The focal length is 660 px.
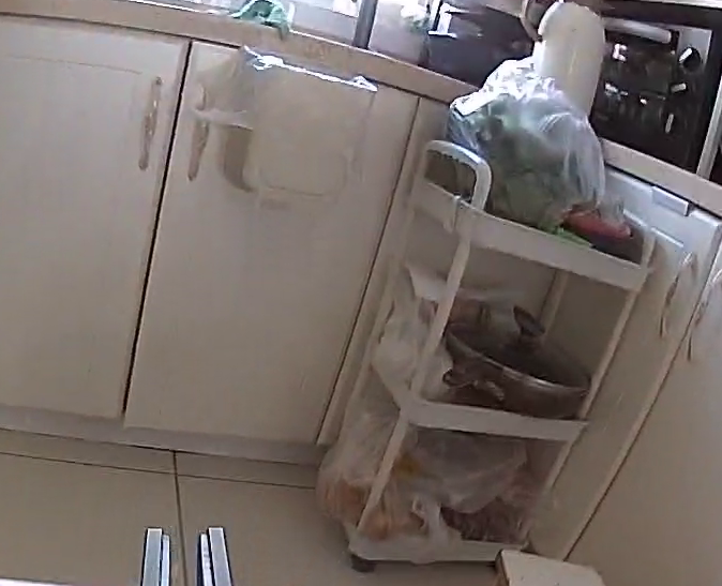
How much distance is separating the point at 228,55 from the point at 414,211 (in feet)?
1.225

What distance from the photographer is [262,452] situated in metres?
1.218

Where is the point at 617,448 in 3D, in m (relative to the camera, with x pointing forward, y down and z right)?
(1.021, 0.235, 0.439)

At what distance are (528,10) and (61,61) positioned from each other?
844 mm

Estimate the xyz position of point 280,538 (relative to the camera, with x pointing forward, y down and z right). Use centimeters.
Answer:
(107.1, 41.8, -12.8)

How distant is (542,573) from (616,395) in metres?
0.371

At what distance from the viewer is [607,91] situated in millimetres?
1410

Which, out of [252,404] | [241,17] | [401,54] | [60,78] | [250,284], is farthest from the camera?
[401,54]

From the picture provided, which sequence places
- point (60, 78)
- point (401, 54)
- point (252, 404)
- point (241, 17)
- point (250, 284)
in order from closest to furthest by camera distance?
point (60, 78) < point (241, 17) < point (250, 284) < point (252, 404) < point (401, 54)

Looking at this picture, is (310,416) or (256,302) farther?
(310,416)

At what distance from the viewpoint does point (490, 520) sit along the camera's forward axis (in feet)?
3.698

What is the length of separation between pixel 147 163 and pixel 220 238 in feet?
0.542

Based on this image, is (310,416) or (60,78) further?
(310,416)

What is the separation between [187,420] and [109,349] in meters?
0.200

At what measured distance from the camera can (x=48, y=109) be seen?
2.854 feet

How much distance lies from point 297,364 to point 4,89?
66.7 centimetres

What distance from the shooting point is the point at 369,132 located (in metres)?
1.037

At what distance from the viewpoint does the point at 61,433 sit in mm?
1081

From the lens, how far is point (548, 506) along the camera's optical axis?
44.40 inches

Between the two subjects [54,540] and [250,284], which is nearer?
[54,540]

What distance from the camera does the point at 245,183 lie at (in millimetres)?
963

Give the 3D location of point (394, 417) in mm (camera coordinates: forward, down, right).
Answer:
(1012, 189, 55)

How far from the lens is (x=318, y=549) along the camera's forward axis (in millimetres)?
1081
